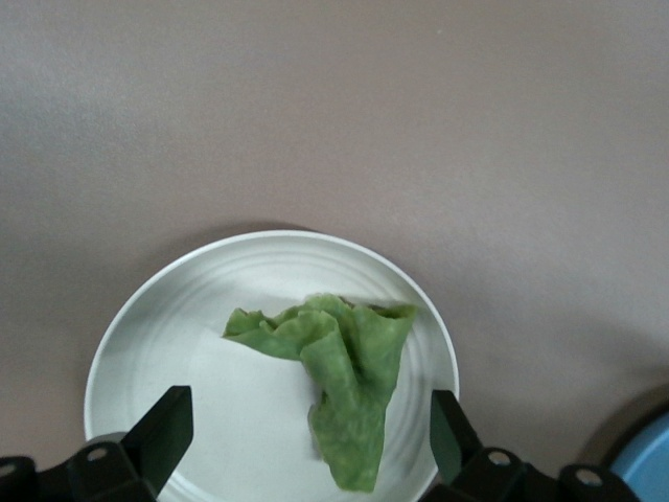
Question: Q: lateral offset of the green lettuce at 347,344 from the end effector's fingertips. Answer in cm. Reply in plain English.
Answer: The lateral shift required before the jaws line up with the green lettuce at 347,344 is 1.5 cm right.

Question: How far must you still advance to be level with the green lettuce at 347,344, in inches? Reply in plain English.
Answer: Depth-wise, along the approach, the green lettuce at 347,344 lies in front of the fingers by 2.2 in.

